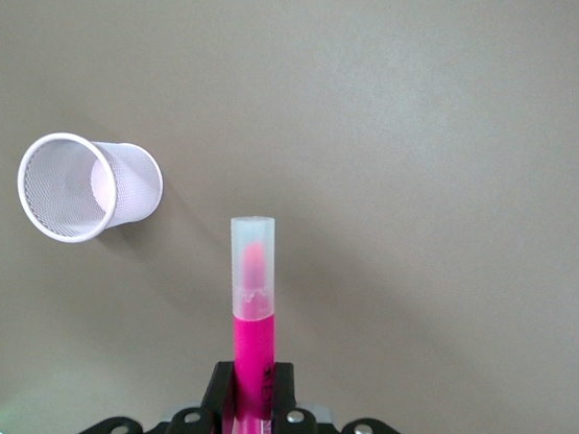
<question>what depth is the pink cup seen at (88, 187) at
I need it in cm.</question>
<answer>The depth is 41.6 centimeters.</answer>
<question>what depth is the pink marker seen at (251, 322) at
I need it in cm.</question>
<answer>The depth is 14.1 centimeters.</answer>
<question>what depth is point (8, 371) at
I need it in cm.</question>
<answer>The depth is 48.2 centimeters.</answer>
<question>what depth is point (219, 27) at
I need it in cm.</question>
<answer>The depth is 38.5 centimeters.</answer>
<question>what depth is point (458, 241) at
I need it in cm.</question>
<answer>The depth is 38.0 centimeters.</answer>
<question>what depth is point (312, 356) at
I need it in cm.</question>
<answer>The depth is 41.8 centimeters.</answer>
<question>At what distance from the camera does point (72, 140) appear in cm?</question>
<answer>Depth: 32.7 centimeters.</answer>
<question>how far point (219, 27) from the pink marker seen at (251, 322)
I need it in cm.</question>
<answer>About 33.0 centimeters apart.</answer>
